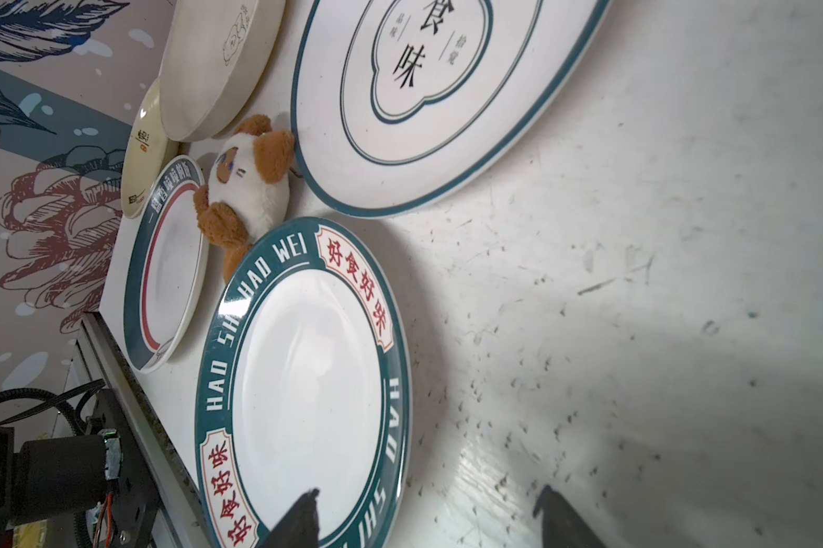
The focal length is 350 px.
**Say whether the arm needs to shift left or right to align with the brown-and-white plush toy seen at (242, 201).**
left

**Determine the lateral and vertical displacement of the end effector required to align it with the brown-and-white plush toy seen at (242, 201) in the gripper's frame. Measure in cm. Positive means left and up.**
[10.5, 4.8]

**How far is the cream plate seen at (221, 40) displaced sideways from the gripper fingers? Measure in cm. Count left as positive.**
19.3

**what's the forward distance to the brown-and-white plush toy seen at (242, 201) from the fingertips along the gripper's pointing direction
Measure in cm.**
14.4

